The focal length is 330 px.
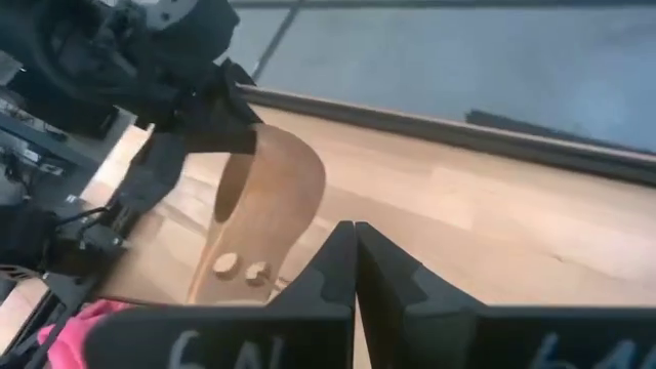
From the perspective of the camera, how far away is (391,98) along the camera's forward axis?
155.0 centimetres

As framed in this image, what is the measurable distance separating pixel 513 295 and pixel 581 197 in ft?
0.424

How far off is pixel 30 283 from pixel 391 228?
0.644m

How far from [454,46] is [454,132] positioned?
1347 millimetres

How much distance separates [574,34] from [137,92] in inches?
67.87

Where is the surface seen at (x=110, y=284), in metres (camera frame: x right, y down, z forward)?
(-0.352, 0.165, 0.537)

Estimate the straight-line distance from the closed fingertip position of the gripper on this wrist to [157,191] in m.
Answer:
0.150

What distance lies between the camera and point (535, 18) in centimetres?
147.0

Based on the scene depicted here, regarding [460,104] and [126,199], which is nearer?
[126,199]

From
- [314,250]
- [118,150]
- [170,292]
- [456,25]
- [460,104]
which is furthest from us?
[456,25]

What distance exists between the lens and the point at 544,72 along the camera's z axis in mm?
1339

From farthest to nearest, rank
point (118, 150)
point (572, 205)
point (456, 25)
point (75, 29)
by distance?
1. point (456, 25)
2. point (118, 150)
3. point (572, 205)
4. point (75, 29)

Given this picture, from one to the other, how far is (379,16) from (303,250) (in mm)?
1749

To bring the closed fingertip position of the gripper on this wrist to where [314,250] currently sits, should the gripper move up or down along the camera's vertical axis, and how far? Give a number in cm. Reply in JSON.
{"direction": "down", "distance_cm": 6.9}

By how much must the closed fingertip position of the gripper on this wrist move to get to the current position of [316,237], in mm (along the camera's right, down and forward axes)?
(-24, 53, 333)

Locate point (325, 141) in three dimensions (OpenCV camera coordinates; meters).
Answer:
(-0.002, -0.062, 0.505)

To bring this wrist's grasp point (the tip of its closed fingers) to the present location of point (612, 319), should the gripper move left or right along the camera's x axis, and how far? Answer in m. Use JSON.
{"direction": "right", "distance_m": 0.019}

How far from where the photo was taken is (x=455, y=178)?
0.408m

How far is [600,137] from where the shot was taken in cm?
115.1

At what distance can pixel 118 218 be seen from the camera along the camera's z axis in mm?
574

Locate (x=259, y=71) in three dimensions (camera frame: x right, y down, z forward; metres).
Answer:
(-0.404, -0.678, 2.011)

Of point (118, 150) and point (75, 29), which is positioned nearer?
point (75, 29)

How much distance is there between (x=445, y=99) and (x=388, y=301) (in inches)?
59.70

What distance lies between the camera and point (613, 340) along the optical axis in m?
0.034

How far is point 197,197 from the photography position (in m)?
0.554

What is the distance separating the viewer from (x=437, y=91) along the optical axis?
58.20 inches

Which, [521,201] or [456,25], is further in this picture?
[456,25]
